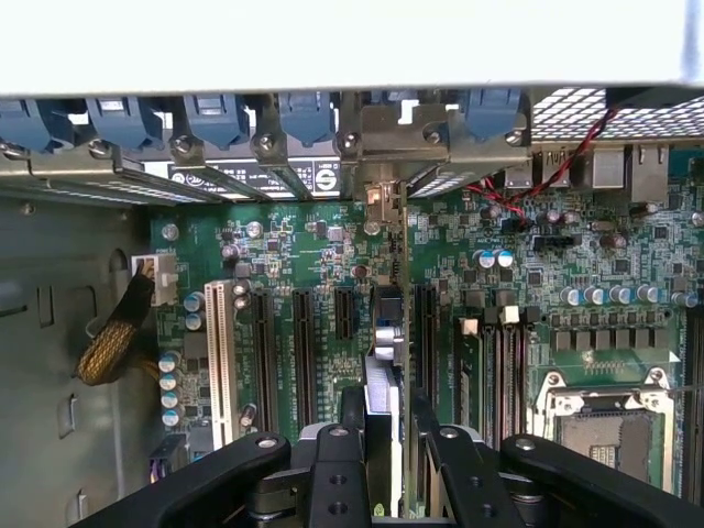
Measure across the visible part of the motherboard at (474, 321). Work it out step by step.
Actual size ≈ 27.7 cm
Opposite edges: (157, 321), (694, 321)
Size in pixels = 694 - 157 = 537 px
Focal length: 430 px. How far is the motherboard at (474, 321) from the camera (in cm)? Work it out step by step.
Depth = focal length · actual size / size in pixels = 430 · 27.7 / 537 = 22.2 cm
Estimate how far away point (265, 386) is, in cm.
22.0
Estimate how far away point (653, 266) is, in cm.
22.2
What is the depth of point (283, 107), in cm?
9.1
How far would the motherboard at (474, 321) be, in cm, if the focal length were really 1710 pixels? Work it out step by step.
Depth = focal length · actual size / size in pixels = 1710 · 27.7 / 537 = 88.2 cm
